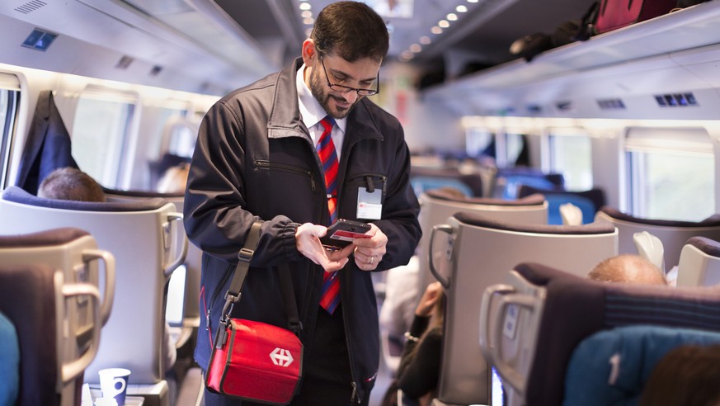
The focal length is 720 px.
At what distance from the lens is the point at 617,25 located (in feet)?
14.6

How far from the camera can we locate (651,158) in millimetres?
6848

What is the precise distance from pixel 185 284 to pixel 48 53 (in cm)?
168

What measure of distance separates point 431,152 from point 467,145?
1210mm

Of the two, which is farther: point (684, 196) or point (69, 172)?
point (684, 196)

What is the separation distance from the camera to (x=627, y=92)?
594 cm

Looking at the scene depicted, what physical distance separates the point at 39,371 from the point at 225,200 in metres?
0.77

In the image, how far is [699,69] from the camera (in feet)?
14.0

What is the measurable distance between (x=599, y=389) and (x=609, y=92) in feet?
16.9

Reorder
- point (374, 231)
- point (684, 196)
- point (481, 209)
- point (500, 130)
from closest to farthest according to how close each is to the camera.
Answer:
point (374, 231), point (481, 209), point (684, 196), point (500, 130)

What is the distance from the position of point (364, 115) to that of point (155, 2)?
2340 millimetres

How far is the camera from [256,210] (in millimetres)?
2400

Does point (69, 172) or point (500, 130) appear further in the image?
point (500, 130)

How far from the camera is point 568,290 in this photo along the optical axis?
5.44ft

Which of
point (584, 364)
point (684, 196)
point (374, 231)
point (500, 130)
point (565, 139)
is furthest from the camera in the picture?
point (500, 130)

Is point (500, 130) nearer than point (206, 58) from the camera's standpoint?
No

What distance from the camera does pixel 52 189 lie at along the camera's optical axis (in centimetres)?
371

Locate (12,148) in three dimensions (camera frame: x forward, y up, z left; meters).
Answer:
(4.50, 0.34, 2.18)

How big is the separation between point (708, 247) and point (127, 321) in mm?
2667

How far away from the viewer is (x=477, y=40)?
1005 centimetres

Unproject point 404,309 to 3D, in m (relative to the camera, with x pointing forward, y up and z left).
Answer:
(5.74, -0.86, -0.36)

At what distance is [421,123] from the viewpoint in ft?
59.8

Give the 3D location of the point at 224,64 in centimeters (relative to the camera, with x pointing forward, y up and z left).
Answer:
(816, 157, 154)
